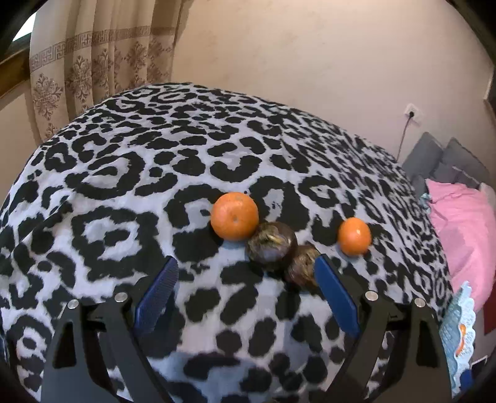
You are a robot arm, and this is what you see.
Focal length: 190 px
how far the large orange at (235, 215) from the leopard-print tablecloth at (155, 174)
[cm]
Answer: 10.1 centimetres
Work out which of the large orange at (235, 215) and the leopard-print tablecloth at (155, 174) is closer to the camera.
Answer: The large orange
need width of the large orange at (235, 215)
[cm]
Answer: 3.9 centimetres
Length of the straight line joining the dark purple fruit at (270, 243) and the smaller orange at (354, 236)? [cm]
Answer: 9.5 centimetres
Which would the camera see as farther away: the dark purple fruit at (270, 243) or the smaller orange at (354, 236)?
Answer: The smaller orange
